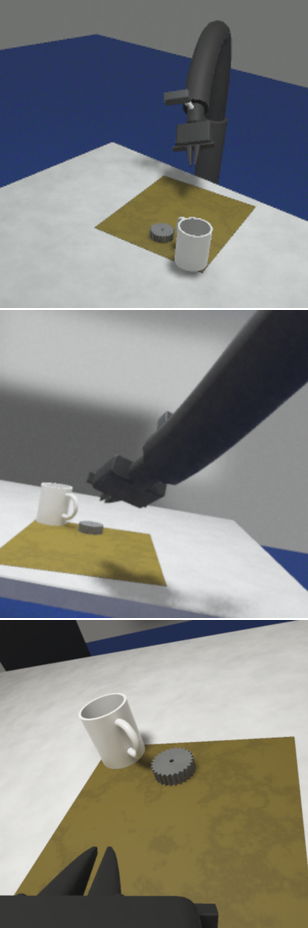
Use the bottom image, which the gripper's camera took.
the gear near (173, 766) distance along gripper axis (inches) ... 7
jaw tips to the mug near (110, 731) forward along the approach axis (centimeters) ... 20
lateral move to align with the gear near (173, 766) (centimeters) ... 5 right
